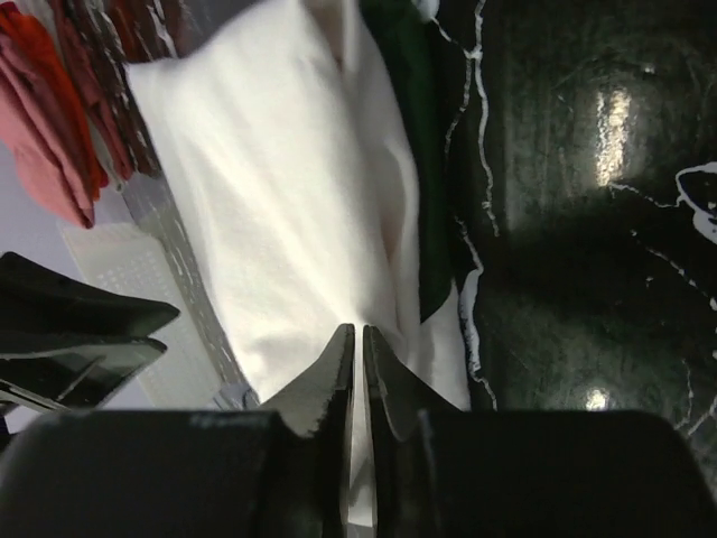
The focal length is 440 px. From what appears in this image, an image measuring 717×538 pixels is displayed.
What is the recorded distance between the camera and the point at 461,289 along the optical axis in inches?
5.92

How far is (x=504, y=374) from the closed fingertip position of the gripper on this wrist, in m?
0.053

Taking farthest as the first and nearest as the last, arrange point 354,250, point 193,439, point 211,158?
point 211,158 > point 354,250 > point 193,439

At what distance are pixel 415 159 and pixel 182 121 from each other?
0.114 metres

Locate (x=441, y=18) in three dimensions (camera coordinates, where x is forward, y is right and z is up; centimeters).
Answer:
(11.1, 2.0, 6.5)

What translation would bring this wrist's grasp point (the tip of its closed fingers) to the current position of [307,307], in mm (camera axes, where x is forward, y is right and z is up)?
(28, -21, 6)

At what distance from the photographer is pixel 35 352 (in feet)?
0.842

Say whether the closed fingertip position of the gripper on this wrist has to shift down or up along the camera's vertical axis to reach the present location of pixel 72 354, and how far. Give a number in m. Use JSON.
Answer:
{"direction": "down", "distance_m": 0.031}

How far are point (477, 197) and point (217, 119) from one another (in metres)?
0.099

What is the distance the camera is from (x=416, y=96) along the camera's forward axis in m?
0.122

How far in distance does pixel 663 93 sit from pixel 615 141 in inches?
0.48

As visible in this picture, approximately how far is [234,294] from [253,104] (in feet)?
0.333

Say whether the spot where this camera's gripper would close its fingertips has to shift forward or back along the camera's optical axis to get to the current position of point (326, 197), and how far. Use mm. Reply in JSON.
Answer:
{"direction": "back", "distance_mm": 22}

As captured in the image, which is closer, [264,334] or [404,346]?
[404,346]

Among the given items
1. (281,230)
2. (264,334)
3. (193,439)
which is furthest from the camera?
(264,334)

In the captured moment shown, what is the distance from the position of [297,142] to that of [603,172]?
8.0cm

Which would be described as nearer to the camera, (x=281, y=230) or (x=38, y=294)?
(x=281, y=230)

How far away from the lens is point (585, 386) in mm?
124

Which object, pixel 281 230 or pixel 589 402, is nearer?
pixel 589 402

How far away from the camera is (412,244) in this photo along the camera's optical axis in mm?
135

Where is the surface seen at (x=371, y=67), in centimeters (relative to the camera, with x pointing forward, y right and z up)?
(11.4, 0.2, 5.4)

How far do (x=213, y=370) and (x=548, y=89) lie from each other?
70.9 centimetres

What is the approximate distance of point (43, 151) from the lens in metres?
0.460

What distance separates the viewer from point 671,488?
3.1 cm

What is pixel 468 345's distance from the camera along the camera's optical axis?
16.0 centimetres

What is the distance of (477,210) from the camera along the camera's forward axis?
0.424 ft

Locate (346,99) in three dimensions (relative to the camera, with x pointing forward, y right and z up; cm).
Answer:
(11.2, -0.4, 4.5)
